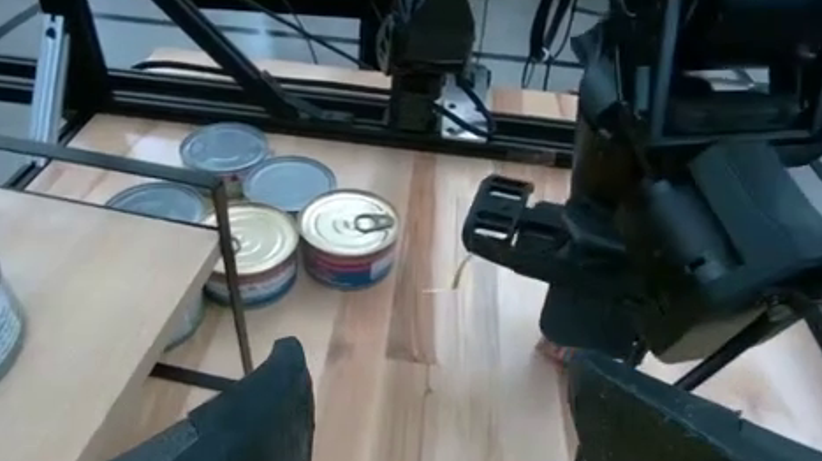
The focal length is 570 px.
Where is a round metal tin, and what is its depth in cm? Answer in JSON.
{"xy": [287, 180], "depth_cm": 52.7}
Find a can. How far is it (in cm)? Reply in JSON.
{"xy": [349, 222], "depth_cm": 47.7}
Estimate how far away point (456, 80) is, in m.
0.660
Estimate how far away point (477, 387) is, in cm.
41.8
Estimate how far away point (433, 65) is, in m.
0.581
